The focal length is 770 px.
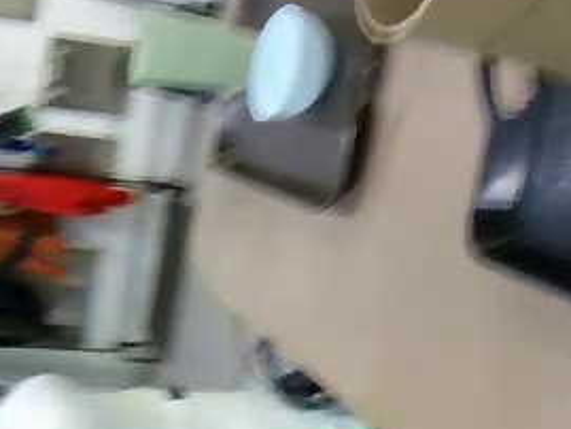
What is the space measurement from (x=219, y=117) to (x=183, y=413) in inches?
16.19

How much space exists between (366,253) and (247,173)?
28.8 centimetres

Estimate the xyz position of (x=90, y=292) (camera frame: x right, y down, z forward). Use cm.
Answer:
(-113.5, 43.8, 437.0)

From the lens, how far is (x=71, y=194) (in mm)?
4194

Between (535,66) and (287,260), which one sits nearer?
(535,66)

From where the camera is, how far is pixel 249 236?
0.942 m

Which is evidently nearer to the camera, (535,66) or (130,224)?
(535,66)

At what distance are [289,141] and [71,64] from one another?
3.534 meters

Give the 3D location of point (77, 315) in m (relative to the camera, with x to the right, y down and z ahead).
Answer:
(-1.217, 0.577, 4.371)

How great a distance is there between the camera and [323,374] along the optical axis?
715mm

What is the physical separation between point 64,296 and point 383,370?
13.010ft

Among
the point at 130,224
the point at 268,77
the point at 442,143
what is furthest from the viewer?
the point at 130,224

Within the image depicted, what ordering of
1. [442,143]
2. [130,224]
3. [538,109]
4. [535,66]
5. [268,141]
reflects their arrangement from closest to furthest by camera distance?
1. [535,66]
2. [538,109]
3. [442,143]
4. [268,141]
5. [130,224]

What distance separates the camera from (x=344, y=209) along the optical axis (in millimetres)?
724

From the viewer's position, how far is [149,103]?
4.291m

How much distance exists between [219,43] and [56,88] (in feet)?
11.398

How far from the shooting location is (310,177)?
79.8 cm

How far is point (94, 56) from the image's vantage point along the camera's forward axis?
4.144m

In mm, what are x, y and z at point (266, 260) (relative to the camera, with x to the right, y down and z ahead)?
(-22, 52, 885)

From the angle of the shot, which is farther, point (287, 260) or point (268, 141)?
point (268, 141)

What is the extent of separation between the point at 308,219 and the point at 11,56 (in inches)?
143.13

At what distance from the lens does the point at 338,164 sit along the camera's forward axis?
743mm

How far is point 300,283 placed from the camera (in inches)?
31.08
